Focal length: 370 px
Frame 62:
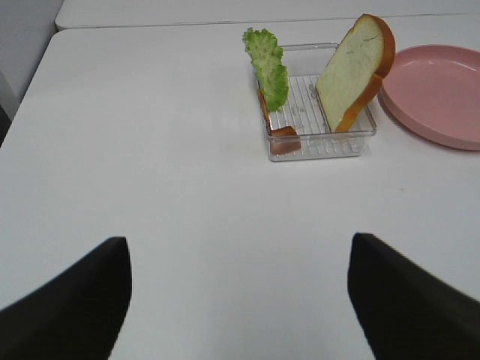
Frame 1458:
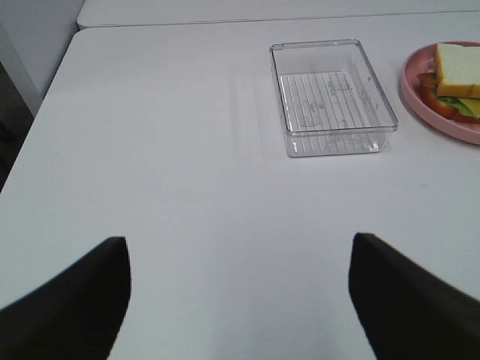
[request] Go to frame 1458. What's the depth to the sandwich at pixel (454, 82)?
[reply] Approx. 475mm.
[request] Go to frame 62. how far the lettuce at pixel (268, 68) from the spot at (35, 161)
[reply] Approx. 324mm.
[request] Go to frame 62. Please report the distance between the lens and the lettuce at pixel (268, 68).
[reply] Approx. 508mm.
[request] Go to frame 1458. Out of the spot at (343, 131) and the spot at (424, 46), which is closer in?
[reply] The spot at (343, 131).
